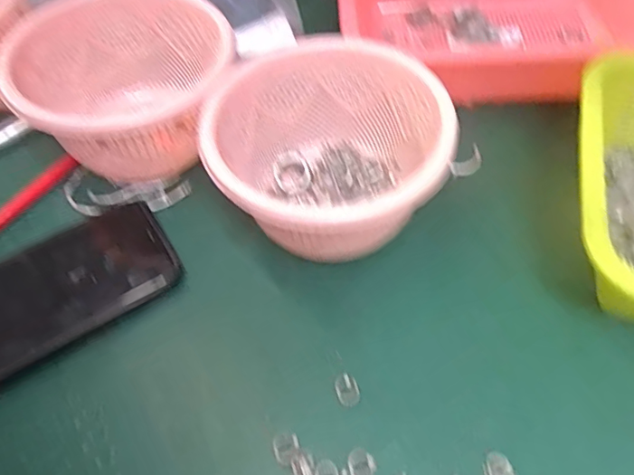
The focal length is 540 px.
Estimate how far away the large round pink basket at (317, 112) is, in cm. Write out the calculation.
Opposite edges: (198, 144), (458, 144)
True size ≈ 17.0 cm
Size in pixels = 458 - 198 = 260 px
Depth = focal length × true size / size in pixels = 540 × 17.0 / 260 = 35.3 cm
